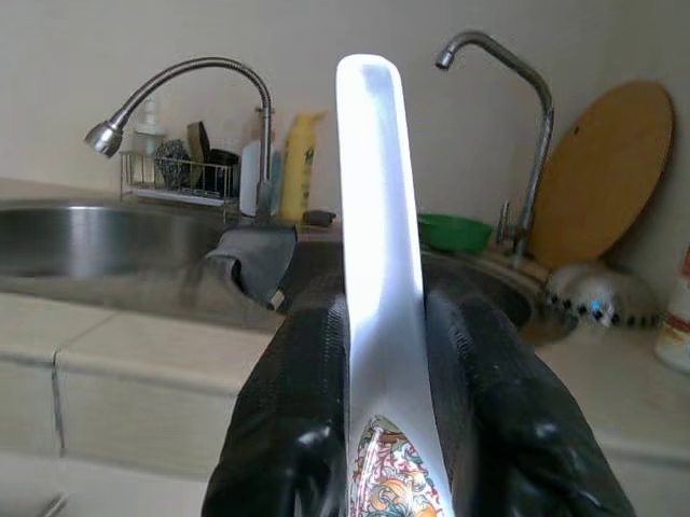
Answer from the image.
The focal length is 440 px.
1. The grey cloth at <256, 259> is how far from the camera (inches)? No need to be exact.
24 inches from the camera.
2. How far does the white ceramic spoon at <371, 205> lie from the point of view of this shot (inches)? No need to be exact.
4 inches or so.
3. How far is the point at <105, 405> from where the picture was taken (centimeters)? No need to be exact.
29 centimeters, roughly.
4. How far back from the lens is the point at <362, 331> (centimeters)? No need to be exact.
I'd say 9 centimeters.
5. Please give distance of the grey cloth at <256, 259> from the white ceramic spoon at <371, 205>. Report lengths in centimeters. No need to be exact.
The distance is about 54 centimeters.
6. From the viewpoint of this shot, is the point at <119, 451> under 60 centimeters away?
yes
